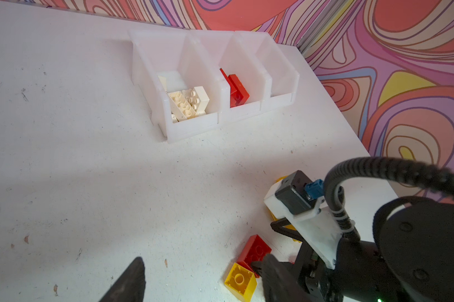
- In the wrist-mounted camera's picture, how far above or below the tool's aim does the square yellow brick appear?
A) up by 16.8 cm B) down by 16.8 cm
- B
- Looking down the gripper's axis, how far ahead of the tips is the square yellow brick?
A) 10.0 cm B) 6.1 cm C) 3.7 cm
- A
- Horizontal alignment with the square yellow brick requires moving which way, left or right?
A) left B) right
- B
